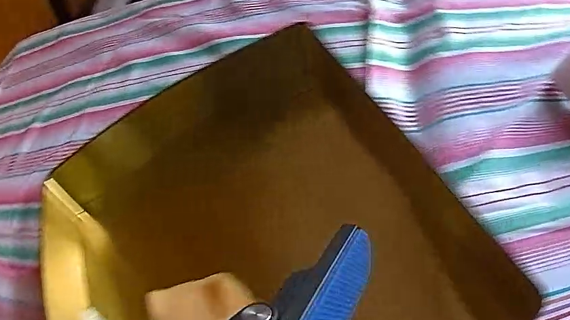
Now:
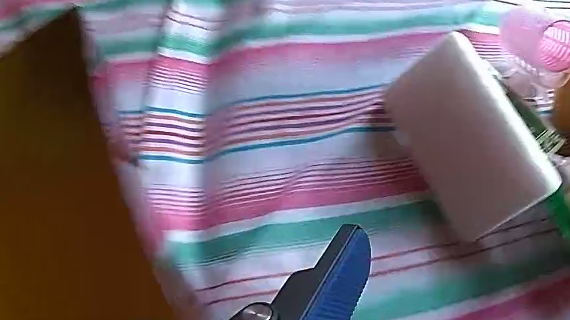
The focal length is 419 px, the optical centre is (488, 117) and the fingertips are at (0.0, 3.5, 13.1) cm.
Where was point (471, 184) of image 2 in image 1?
out of view
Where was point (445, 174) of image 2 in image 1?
out of view
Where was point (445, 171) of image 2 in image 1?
out of view
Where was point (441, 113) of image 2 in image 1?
out of view
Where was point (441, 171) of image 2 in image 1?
out of view
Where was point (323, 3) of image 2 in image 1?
[488, 26]
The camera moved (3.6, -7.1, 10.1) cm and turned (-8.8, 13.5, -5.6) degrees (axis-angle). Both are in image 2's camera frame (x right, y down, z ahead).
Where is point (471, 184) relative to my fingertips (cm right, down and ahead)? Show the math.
Match in image 1: out of view, so can't triangulate
Depth ≈ 20.6 cm
Right of the camera = (x - centre x) × depth / focal length = (471 - 488) × 20.6 / 419 = -0.8 cm
Down from the camera = (y - centre y) × depth / focal length = (184 - 117) × 20.6 / 419 = 3.3 cm
Offset = (right, down, depth) - fingertips = (-0.8, 3.3, 20.6) - (0.0, 3.5, 13.1) = (-0.8, -0.2, 7.5) cm
If I closed now, would that point be between the fingertips? no
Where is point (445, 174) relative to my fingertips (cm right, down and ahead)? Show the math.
Match in image 1: out of view, so can't triangulate
Depth ≈ 21.1 cm
Right of the camera = (x - centre x) × depth / focal length = (445 - 488) × 21.1 / 419 = -2.2 cm
Down from the camera = (y - centre y) × depth / focal length = (174 - 117) × 21.1 / 419 = 2.9 cm
Offset = (right, down, depth) - fingertips = (-2.2, 2.9, 21.1) - (0.0, 3.5, 13.1) = (-2.2, -0.6, 8.0) cm
If I closed now, would that point be between the fingertips? no
